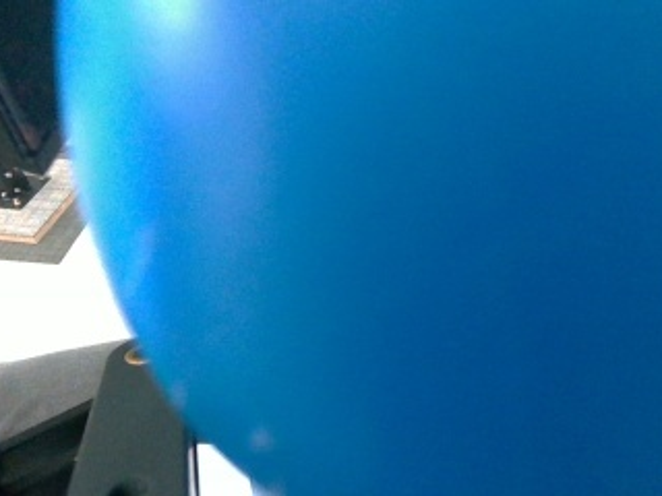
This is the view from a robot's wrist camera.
From this vantage point, how far off is the surface at (x=50, y=457)? -> 0.07 m
distance from camera to the surface at (x=63, y=292)? -> 1.57 m
What's the camera-distance offset of the surface at (x=77, y=294) beyond the surface at (x=36, y=414)? -> 1.21 m
Not the pixel distance, the real one: how far is the surface at (x=27, y=315) from the surface at (x=36, y=253)? -> 0.32 m
What distance is the surface at (x=36, y=253) from the camera at? -> 1.72 m
What distance is the surface at (x=27, y=315) from the camera at? -> 1.50 m
What's the distance from my viewpoint to the surface at (x=27, y=205)? -> 1.92 m
What is the Euclidean distance between the surface at (x=77, y=294) and the surface at (x=63, y=292)? -> 0.06 m
